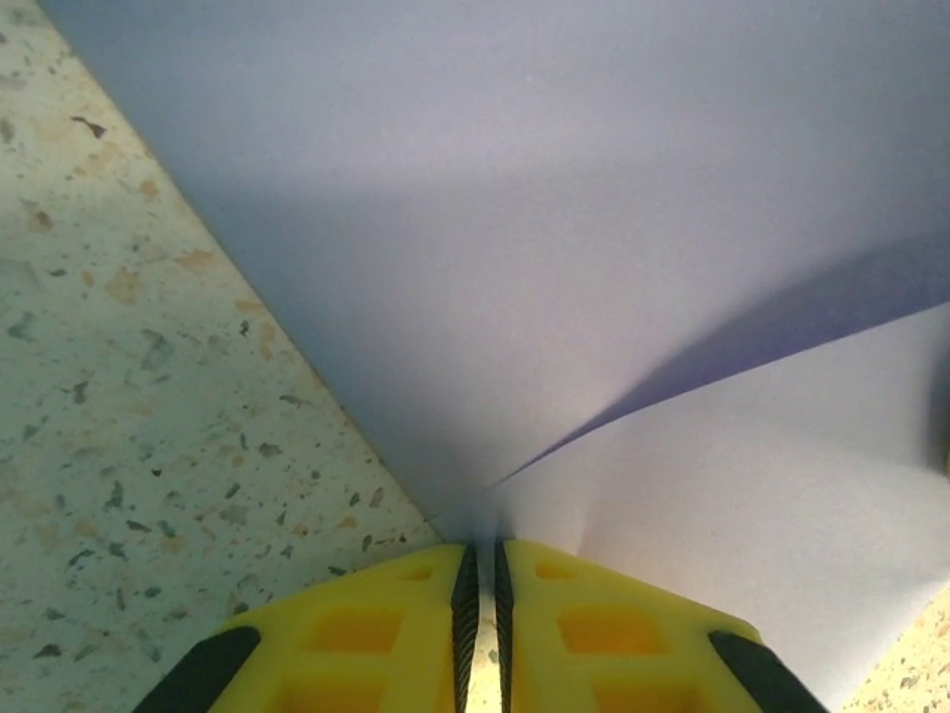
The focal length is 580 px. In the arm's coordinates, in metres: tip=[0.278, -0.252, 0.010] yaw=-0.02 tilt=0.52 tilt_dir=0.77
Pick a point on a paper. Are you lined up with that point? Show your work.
Paper: pixel (780, 493)
Spot straight below the gripper: (479, 564)
Offset right in the picture ~ 0.063 m
Offset up in the picture ~ 0.004 m
Picture right, in the arm's axes = (cos(yaw), sin(yaw)) = (cos(-0.02), sin(-0.02)) = (1.000, -0.020)
Picture up, in the arm's axes = (-sin(yaw), cos(yaw)) = (0.020, 1.000)
Move = offset right * picture right + offset up * picture up = 0.063 * (1.000, -0.020) + 0.004 * (0.020, 1.000) = (0.063, 0.003) m
Target = tip + move = (0.278, -0.252) + (0.063, 0.003) = (0.341, -0.249) m
Length of the move = sqrt(0.063**2 + 0.003**2) = 0.063 m
Lined up (within 0.02 m)? 0.063 >= 0.02, so no
